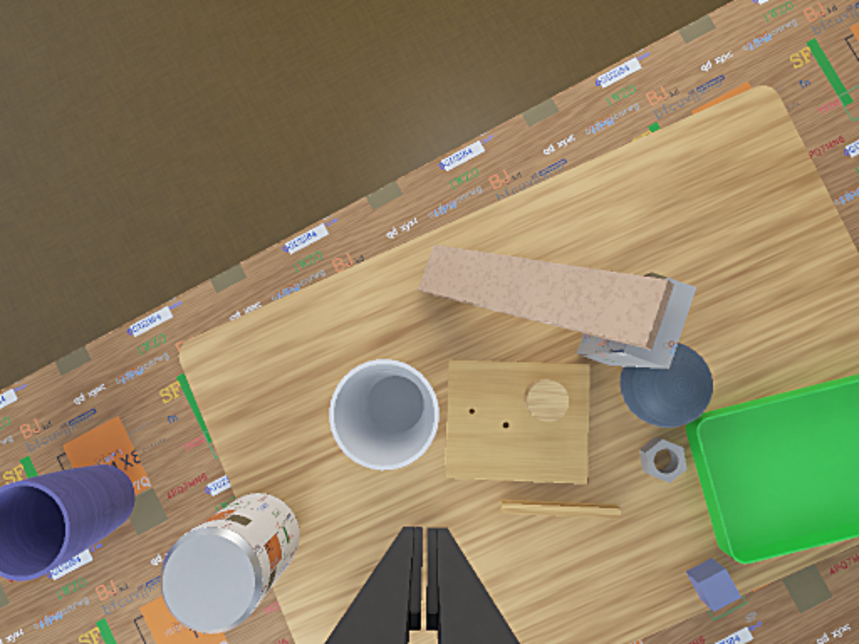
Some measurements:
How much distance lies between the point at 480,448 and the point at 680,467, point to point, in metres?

0.169 m

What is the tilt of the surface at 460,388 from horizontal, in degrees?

0°

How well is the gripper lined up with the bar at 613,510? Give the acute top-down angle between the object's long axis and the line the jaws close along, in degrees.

1°

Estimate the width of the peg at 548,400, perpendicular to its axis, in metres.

0.035 m

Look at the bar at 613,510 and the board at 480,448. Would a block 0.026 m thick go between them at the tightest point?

nope

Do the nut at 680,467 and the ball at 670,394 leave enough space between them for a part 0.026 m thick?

nope

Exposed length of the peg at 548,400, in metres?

0.024 m

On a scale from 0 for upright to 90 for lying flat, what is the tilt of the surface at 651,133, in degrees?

85°

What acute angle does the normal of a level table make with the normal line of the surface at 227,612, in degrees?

1°

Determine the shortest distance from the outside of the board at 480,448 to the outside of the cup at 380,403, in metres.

0.016 m

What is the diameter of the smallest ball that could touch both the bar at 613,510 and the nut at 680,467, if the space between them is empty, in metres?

0.037 m

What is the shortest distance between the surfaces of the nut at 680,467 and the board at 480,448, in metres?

0.046 m

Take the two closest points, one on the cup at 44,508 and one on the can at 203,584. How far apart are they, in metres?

0.075 m

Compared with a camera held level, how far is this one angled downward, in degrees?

86°

